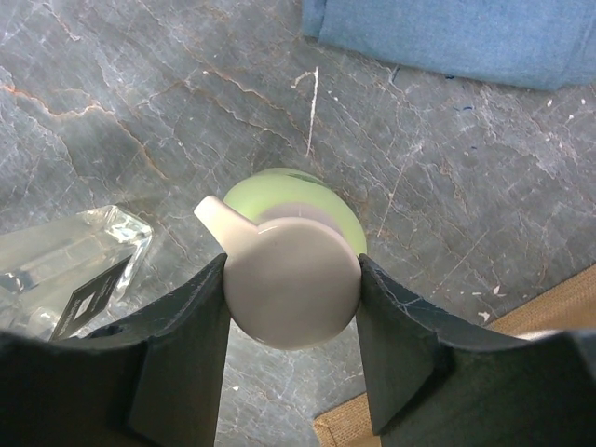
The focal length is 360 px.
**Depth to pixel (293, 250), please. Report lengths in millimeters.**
126 mm, roughly.

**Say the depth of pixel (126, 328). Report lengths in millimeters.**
Roughly 76 mm from the viewpoint.

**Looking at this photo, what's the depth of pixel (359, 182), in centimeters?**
It's about 29.7 cm away.

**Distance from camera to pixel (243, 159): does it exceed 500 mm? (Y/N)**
N

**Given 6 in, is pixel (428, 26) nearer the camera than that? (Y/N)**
N

